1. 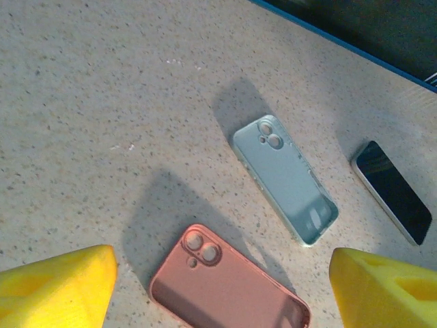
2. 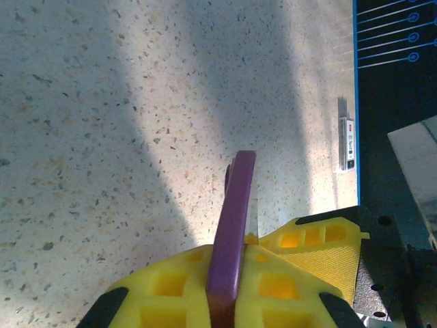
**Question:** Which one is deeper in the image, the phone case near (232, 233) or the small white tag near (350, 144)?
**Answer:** The small white tag.

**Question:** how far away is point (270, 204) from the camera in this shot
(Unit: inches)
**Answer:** 9.9 inches.

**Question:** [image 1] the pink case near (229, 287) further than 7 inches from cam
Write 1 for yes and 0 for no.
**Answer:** 1

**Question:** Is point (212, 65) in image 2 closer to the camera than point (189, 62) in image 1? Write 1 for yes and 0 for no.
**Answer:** 1

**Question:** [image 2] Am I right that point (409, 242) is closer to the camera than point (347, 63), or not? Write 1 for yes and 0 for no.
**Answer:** 0

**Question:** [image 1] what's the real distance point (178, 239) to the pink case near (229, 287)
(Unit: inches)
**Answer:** 2.5 inches.

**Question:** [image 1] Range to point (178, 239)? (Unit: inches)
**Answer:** 9.1 inches.

